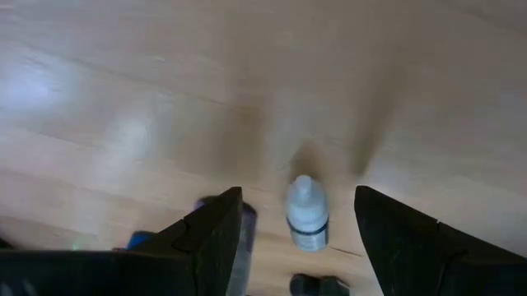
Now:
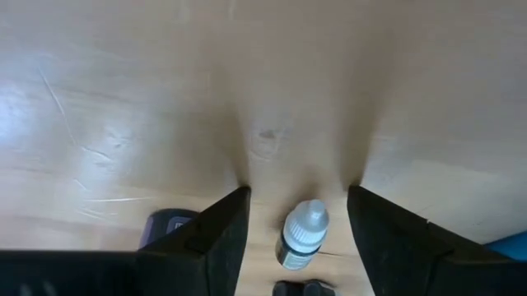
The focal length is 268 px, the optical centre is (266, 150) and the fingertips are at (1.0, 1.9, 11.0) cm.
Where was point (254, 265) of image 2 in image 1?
[273, 256]
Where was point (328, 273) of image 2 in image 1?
[343, 271]
